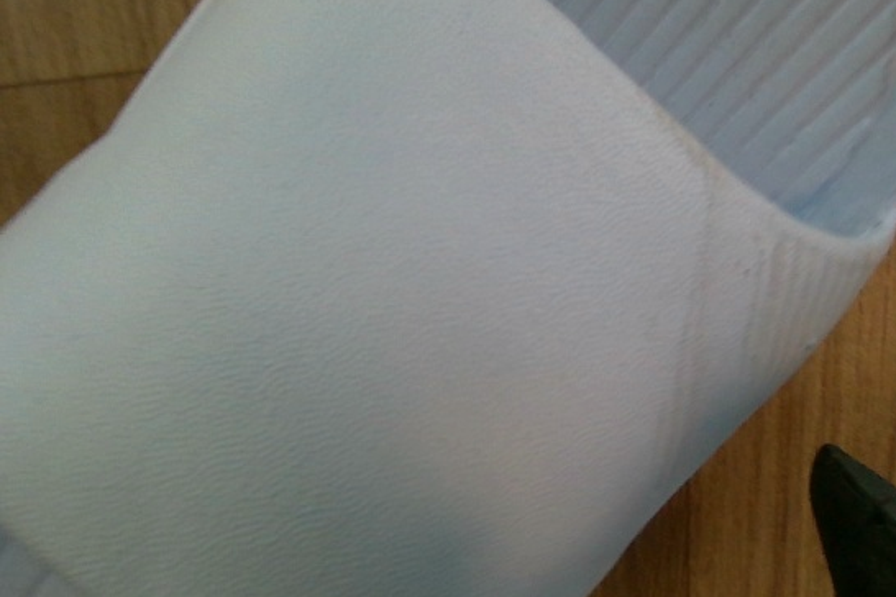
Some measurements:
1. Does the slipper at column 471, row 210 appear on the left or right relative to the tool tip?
left
